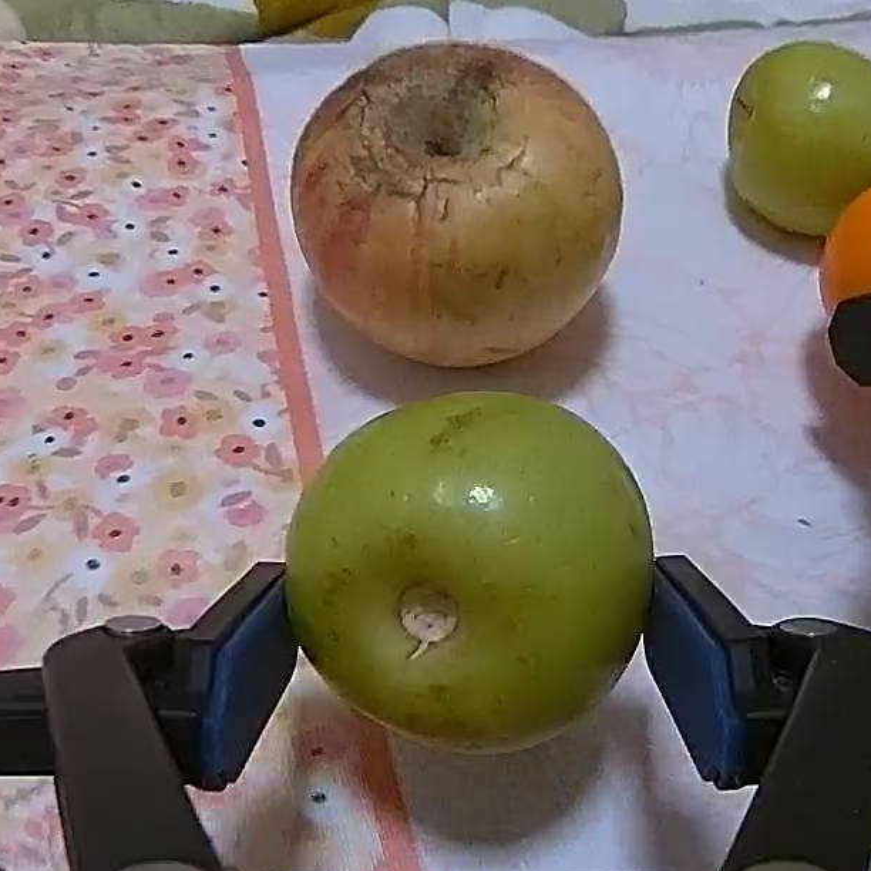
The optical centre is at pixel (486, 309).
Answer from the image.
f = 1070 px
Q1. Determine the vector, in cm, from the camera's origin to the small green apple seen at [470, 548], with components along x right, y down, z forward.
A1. (-0.1, 2.5, 12.8)

